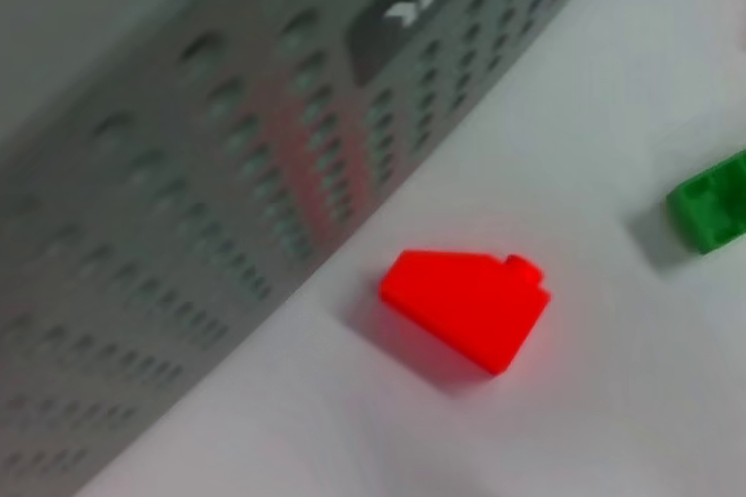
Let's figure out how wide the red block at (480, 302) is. My estimate is 2.0 cm.
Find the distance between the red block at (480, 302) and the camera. It's 19.5 cm away.
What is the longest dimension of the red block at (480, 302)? My estimate is 3.0 cm.
